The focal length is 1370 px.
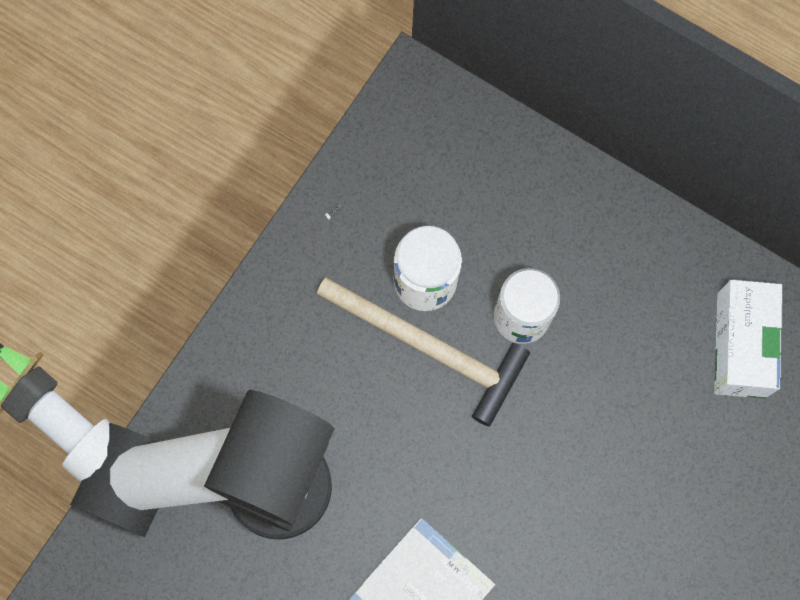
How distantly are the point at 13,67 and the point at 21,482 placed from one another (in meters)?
0.823

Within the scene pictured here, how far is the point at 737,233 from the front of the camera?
1.834m

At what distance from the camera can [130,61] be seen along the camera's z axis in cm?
272.3

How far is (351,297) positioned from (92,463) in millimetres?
388

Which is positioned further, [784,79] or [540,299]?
[540,299]

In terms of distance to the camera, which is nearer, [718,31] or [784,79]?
[784,79]

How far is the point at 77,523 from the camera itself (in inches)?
67.97

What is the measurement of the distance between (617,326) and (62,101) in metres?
1.376

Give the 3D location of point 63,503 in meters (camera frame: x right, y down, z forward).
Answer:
(-0.615, 0.372, 2.507)

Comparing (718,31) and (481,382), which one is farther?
(718,31)

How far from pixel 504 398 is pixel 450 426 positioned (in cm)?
7.8

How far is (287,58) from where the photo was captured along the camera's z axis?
2.730 m

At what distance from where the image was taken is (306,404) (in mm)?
1768

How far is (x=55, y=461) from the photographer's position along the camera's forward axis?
99.44 inches

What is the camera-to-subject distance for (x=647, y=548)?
68.11 inches

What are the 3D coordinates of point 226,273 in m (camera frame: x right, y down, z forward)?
(-0.331, -0.051, 2.619)

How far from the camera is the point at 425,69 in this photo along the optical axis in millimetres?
1885
